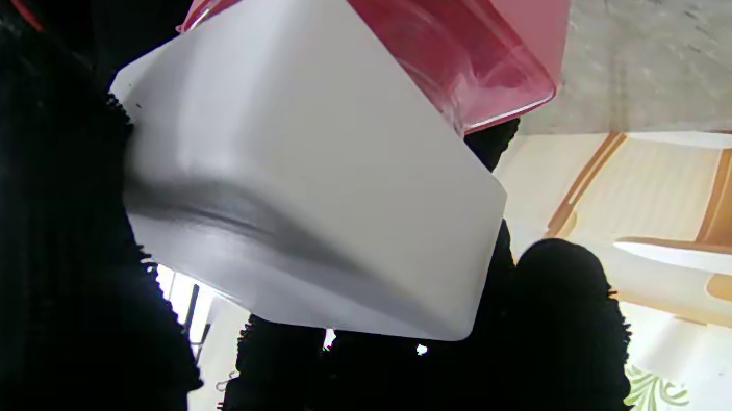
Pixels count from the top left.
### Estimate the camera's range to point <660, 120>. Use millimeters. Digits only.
565

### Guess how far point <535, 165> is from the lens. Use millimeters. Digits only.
739

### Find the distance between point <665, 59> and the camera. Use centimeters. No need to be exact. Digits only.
44

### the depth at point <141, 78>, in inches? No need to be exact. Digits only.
4

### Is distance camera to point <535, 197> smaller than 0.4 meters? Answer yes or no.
no

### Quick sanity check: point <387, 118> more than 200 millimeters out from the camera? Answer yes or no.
no

